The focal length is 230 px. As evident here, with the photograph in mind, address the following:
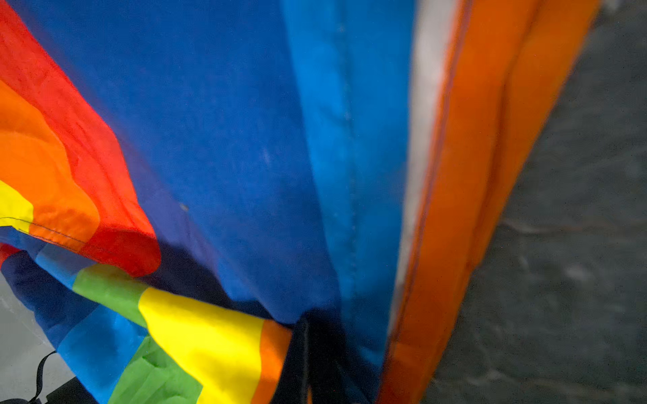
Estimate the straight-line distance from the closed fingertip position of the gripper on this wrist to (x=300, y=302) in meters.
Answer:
0.012

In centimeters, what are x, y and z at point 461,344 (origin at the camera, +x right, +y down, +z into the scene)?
(4.4, 4.0, 6.7)

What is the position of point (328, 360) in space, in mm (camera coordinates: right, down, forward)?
(6, 48, 73)

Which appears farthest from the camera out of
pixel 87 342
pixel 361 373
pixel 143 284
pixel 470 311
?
pixel 87 342

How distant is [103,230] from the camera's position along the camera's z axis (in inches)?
6.59

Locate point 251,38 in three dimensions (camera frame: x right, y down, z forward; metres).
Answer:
(-0.013, -0.034, 0.051)

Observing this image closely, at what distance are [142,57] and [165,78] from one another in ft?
0.035

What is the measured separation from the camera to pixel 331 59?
46 millimetres

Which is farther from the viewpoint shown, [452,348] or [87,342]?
[87,342]

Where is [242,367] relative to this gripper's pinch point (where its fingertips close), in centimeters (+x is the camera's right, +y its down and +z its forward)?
(-3.1, 2.1, 1.0)

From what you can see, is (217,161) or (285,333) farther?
(285,333)

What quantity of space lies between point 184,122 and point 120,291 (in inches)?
4.16

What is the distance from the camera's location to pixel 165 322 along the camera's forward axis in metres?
0.112

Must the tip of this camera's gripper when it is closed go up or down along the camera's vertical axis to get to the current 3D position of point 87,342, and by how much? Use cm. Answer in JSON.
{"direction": "down", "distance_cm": 3.7}

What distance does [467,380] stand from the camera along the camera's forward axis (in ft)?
0.225

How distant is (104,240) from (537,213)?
0.230 metres

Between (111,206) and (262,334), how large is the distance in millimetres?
137

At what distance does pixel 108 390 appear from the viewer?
13.9cm

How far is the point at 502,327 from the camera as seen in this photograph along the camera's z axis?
0.060 m

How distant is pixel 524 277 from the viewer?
2.17 inches

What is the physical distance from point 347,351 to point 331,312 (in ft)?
0.050

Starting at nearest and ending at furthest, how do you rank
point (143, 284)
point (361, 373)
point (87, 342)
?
point (361, 373) → point (143, 284) → point (87, 342)

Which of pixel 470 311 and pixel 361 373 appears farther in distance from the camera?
pixel 361 373

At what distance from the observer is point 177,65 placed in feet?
0.214

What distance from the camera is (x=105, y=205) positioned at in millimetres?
159

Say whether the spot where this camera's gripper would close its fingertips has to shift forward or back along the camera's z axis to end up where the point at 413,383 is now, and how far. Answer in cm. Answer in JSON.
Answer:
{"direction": "back", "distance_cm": 1.8}

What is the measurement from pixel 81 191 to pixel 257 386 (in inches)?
7.27
